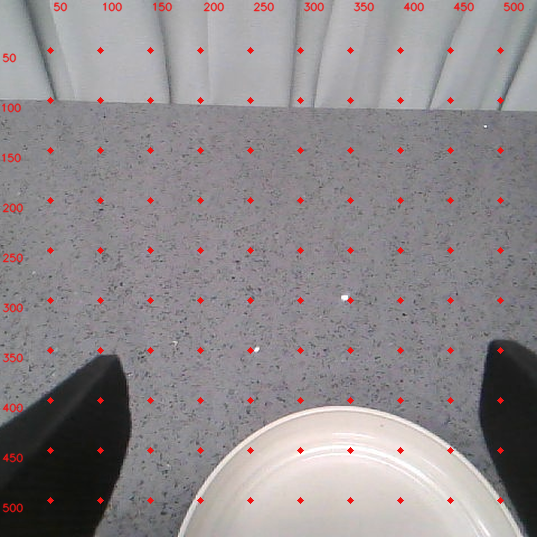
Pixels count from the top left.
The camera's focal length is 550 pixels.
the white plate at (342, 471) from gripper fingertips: 10.0 inches.
